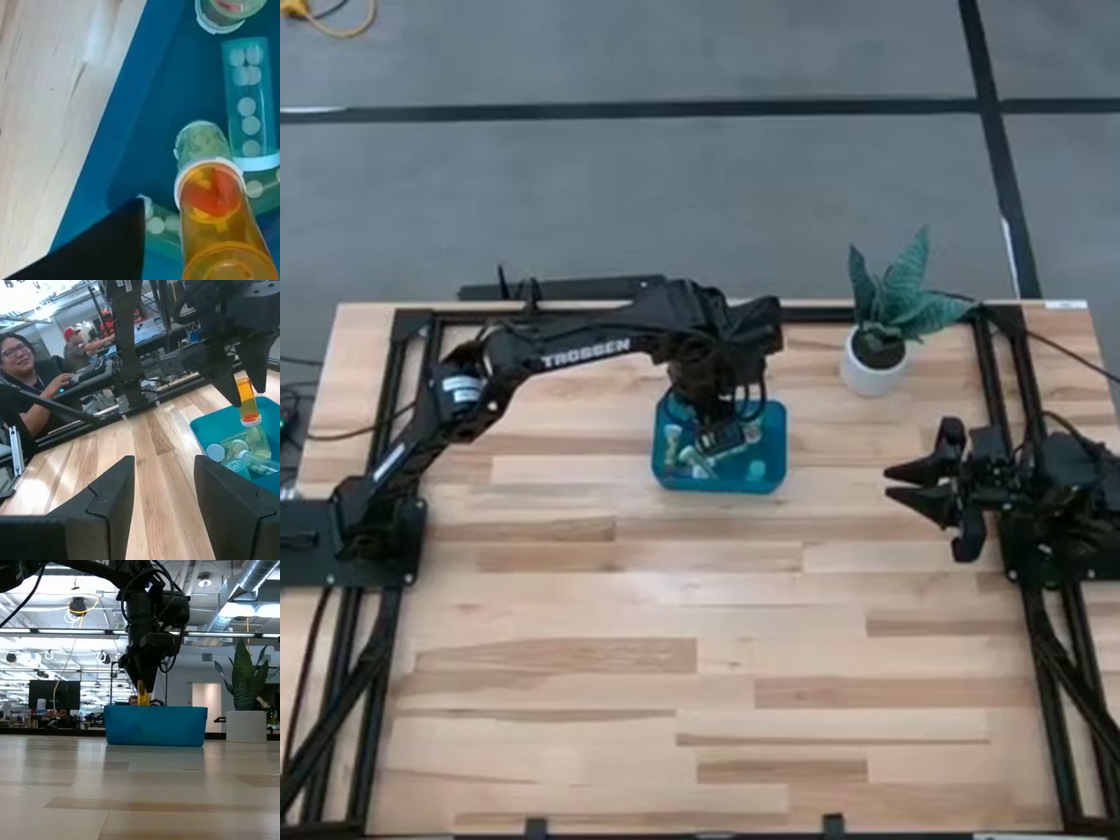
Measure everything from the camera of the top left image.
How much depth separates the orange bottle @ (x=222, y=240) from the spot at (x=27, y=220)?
Around 14.0 centimetres deeper.

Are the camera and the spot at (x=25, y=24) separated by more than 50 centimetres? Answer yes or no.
no

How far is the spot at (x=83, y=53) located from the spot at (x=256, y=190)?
They're about 11.4 centimetres apart.

